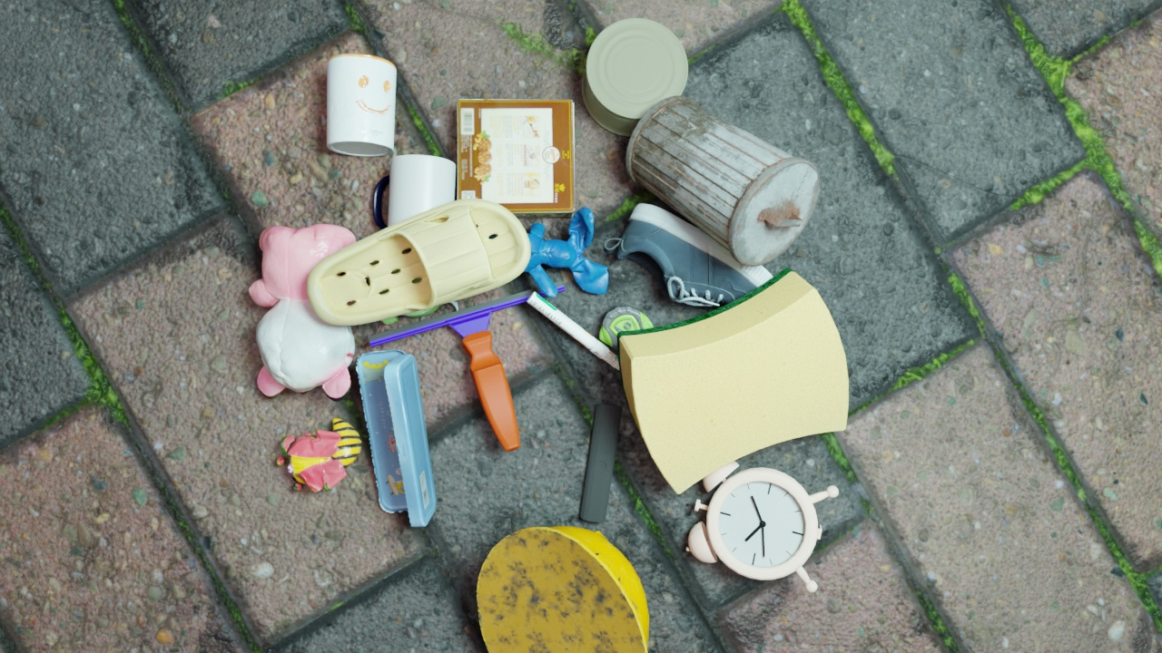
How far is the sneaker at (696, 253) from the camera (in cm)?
102.6
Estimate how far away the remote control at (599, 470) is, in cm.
104.5
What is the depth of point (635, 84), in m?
1.00
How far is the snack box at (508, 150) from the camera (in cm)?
104.3
